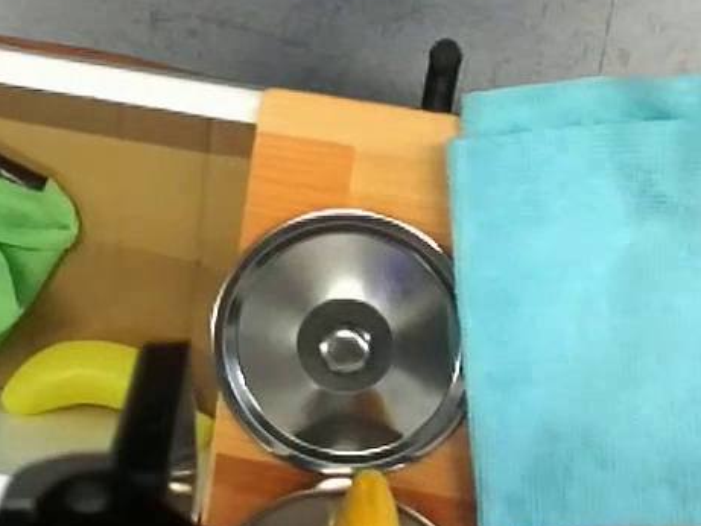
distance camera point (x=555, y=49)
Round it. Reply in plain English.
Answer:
The estimated depth of point (x=555, y=49) from the camera is 100 cm.
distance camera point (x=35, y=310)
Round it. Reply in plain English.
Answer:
The estimated depth of point (x=35, y=310) from the camera is 53 cm.
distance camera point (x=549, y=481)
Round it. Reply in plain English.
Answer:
The estimated depth of point (x=549, y=481) from the camera is 41 cm.
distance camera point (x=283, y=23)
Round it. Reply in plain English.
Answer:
The estimated depth of point (x=283, y=23) from the camera is 102 cm.
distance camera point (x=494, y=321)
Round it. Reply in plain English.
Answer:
The estimated depth of point (x=494, y=321) from the camera is 40 cm.
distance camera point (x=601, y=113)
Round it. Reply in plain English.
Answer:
The estimated depth of point (x=601, y=113) from the camera is 41 cm.
